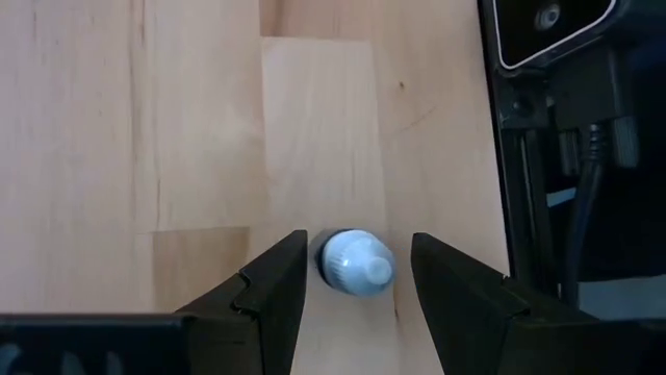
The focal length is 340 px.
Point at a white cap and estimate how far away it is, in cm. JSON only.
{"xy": [357, 258], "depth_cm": 10.4}
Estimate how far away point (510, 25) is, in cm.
12.6
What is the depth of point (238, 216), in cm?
11.5
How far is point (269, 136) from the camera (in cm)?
12.1
